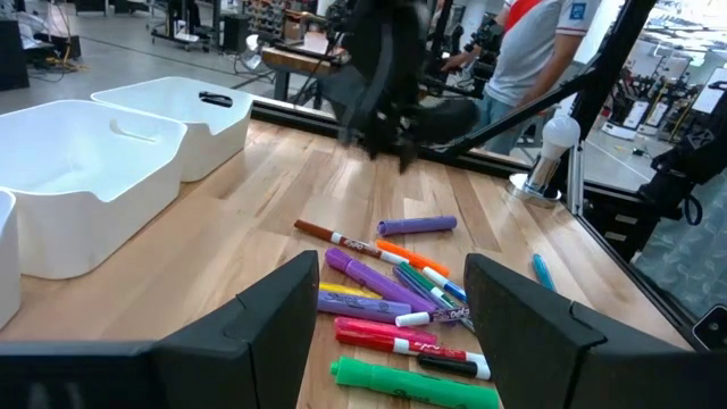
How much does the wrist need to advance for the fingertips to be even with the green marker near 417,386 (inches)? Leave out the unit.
4.0

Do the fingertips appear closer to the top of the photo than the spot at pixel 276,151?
No

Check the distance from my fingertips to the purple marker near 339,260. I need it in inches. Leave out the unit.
10.4

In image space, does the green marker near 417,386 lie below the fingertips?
Yes

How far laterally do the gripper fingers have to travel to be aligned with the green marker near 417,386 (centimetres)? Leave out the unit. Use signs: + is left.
-2.5

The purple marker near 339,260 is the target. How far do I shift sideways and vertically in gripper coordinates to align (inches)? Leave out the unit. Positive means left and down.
1.5, 4.7

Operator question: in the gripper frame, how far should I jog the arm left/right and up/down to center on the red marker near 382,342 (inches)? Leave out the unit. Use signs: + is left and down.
-0.1, 5.6

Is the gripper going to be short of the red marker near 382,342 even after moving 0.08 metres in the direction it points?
Yes

